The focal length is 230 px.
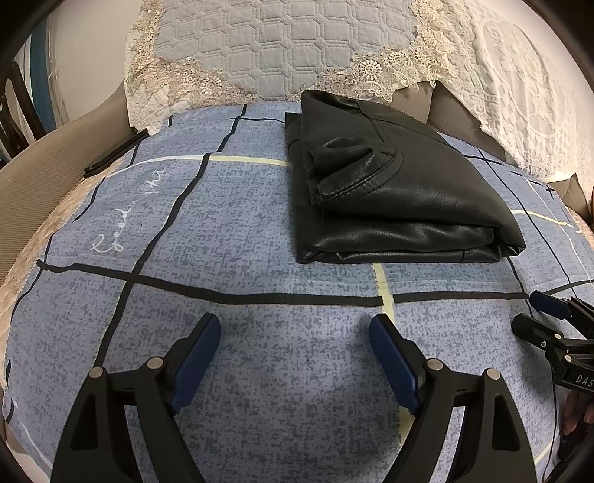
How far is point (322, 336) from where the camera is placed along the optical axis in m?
0.110

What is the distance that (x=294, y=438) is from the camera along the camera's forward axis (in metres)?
0.075

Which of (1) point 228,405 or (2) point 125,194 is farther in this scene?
(2) point 125,194

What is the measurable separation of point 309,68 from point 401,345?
1.509 feet

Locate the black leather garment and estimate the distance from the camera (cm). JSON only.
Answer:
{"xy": [393, 197], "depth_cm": 12.4}

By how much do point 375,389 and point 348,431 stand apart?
2.5cm

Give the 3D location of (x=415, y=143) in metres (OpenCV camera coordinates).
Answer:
(0.112, -0.102, 0.171)

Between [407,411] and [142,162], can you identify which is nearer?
[407,411]

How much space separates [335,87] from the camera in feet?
1.137

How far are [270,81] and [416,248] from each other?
411 millimetres

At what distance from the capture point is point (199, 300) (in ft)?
0.390

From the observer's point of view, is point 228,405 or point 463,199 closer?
point 228,405

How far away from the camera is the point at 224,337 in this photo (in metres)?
0.106

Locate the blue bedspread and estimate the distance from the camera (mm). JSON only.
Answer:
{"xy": [237, 230], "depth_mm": 159}

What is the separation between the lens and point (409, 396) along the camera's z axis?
0.061 m

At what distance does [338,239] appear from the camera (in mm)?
136

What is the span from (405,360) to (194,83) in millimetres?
540

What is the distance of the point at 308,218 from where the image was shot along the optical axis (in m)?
0.148

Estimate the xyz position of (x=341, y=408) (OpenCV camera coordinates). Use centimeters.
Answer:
(2.2, 7.0, 8.5)
